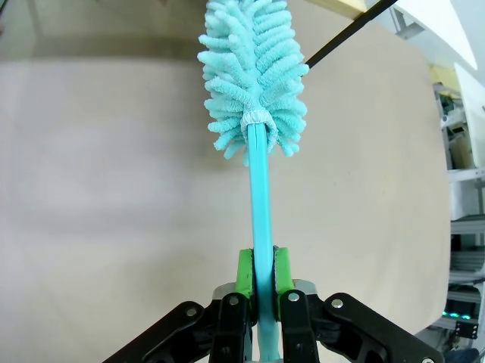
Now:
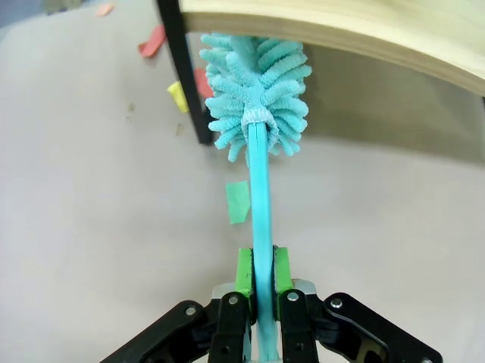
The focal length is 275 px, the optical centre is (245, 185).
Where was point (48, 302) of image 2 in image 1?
out of view
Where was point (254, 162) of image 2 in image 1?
moved
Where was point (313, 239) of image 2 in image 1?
[25, 139]
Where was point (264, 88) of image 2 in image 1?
moved
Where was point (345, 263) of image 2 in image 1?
[50, 160]
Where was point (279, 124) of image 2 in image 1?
moved
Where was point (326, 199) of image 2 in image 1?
[40, 104]
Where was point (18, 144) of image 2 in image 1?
out of view
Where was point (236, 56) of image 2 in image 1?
moved
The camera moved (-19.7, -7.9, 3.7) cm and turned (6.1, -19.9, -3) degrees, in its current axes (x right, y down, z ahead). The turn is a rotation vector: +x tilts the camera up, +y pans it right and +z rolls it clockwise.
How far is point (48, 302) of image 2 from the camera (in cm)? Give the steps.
Match in image 1: out of view, so can't triangulate
Depth ≈ 21.7 cm
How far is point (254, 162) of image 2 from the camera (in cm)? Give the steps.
Match in image 1: it moved, so can't triangulate
Depth ≈ 13.7 cm
